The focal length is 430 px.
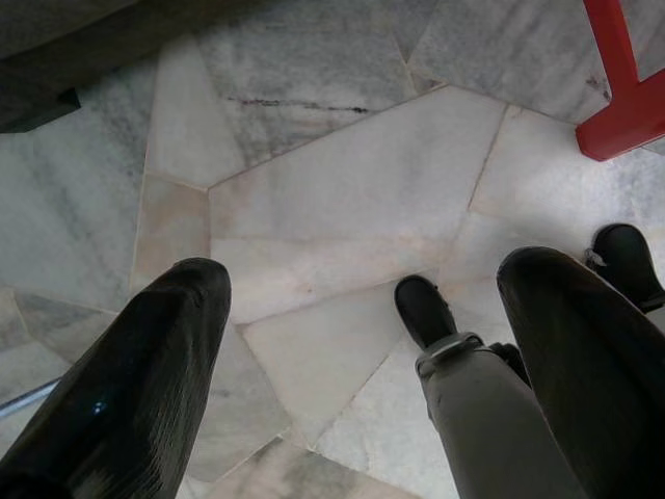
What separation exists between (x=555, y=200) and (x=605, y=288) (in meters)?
0.605

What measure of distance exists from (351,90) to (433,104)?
0.123 metres

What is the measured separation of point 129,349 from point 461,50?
2.160ft

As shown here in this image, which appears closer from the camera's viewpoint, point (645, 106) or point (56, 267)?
point (645, 106)

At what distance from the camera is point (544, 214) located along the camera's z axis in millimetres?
615

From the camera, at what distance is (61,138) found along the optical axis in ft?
2.301

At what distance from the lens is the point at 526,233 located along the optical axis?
62.0 cm

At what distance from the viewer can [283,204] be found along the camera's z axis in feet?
2.177

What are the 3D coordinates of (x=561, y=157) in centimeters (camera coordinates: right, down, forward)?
(32.3, -13.3, 60.5)

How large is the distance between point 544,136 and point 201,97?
521mm

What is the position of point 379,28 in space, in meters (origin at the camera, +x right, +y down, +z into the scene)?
(0.064, -0.325, 0.618)

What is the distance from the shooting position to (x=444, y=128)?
0.621 metres

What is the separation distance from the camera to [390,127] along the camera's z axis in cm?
63.1

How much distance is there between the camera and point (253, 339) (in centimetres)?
68.8

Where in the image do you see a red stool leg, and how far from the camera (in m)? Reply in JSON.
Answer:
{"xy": [623, 83], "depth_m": 0.480}

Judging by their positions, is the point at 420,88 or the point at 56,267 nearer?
the point at 420,88

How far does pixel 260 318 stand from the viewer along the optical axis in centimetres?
68.4

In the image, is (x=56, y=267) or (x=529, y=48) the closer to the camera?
(x=529, y=48)
